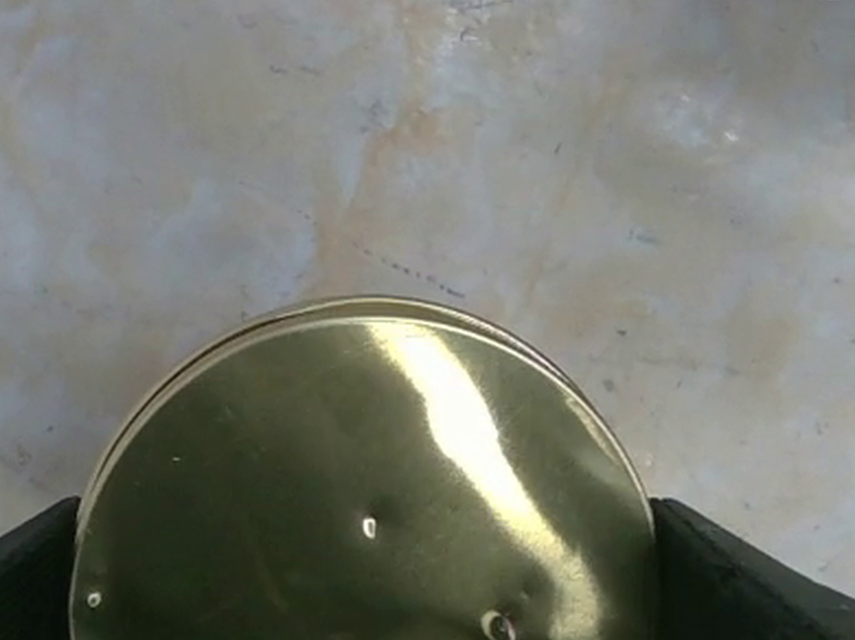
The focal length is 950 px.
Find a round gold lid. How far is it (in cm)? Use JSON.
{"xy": [362, 610], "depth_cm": 12.3}
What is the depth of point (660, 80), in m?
0.188
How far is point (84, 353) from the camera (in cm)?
18.7
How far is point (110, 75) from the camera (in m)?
0.180
